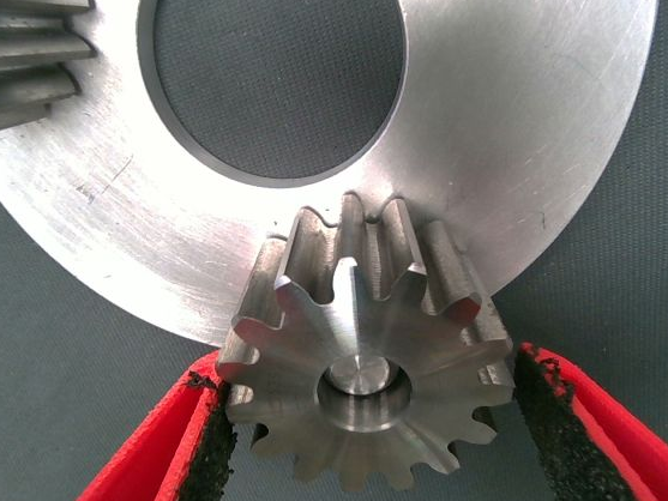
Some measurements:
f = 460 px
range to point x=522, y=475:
0.139 m
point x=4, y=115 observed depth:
0.078 m
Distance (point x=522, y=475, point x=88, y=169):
0.144 m
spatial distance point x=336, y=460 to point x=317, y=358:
0.023 m
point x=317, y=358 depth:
0.075 m
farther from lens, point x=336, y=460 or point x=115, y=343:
point x=115, y=343
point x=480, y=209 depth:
0.098 m
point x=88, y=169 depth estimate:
0.097 m
